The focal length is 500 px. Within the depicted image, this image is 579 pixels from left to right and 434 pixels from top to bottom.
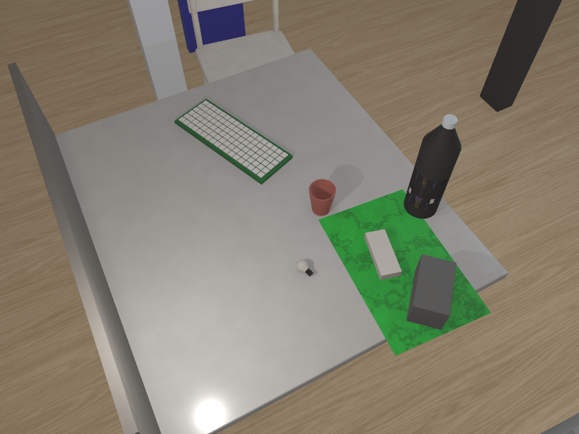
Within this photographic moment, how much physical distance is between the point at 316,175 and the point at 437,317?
1.684 feet

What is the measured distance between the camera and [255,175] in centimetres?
137.2

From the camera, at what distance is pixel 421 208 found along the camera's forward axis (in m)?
1.27

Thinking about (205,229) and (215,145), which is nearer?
(205,229)

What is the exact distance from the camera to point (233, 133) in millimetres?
1460

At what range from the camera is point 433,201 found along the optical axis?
1243 millimetres

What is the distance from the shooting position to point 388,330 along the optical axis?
3.699ft

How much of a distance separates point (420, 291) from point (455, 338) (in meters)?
1.06

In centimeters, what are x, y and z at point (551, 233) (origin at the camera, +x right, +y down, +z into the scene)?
(121.2, 7.5, 231.4)

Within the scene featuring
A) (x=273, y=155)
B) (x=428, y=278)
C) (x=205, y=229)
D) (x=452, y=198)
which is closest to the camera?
(x=428, y=278)

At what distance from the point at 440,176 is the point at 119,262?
0.80 meters

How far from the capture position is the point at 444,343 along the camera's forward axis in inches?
79.33

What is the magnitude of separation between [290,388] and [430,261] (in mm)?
420

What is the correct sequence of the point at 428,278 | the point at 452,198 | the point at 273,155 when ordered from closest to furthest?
the point at 428,278, the point at 273,155, the point at 452,198

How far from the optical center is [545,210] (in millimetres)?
2388

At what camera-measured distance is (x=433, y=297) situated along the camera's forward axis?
1.09m

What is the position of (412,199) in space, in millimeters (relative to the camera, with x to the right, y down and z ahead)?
(310, -45, 1267)

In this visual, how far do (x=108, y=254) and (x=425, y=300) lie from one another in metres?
0.77

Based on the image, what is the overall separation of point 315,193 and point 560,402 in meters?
1.34

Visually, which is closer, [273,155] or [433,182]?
[433,182]

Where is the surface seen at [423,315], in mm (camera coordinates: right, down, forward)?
(293, 214, 1095)

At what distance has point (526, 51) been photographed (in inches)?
96.62
